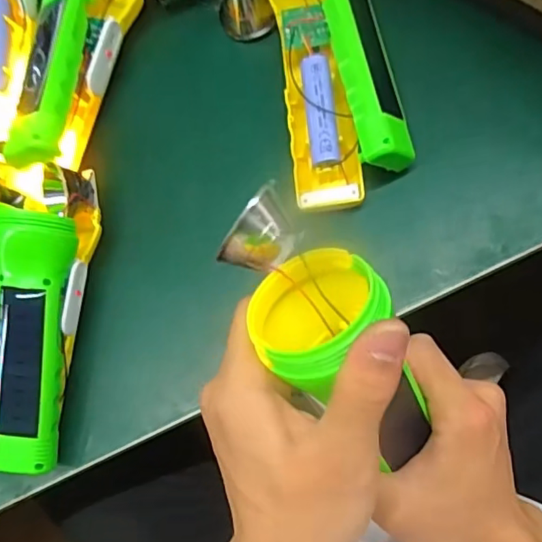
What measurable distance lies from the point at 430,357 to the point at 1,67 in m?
0.349

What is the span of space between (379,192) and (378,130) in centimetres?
4.5

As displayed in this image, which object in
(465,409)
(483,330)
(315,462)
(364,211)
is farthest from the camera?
(483,330)

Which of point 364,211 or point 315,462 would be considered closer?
point 315,462

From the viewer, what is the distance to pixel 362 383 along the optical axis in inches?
6.71

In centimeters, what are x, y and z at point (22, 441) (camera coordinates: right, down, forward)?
(-15.5, 10.9, 32.3)

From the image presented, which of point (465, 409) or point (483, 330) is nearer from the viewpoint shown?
point (465, 409)

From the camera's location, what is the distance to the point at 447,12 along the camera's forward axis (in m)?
0.382

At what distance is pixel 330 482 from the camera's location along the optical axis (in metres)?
0.178

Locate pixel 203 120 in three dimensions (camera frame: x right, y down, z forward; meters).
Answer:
(-0.046, -0.098, 0.400)

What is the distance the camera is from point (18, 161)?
360 mm

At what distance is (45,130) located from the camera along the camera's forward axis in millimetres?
345

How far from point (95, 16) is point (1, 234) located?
0.168 m

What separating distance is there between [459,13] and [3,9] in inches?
12.04

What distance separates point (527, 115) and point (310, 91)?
0.451 feet

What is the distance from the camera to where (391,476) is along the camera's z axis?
0.236 metres

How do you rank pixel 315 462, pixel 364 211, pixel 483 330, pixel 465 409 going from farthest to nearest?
pixel 483 330
pixel 364 211
pixel 465 409
pixel 315 462

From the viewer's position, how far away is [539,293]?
1053 millimetres

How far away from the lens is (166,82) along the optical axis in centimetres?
40.9

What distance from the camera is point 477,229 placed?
1.142 feet

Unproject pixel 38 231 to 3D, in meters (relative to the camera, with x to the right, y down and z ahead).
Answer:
(-0.139, -0.019, 0.335)

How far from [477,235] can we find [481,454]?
15.9cm

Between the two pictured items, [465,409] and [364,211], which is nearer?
[465,409]
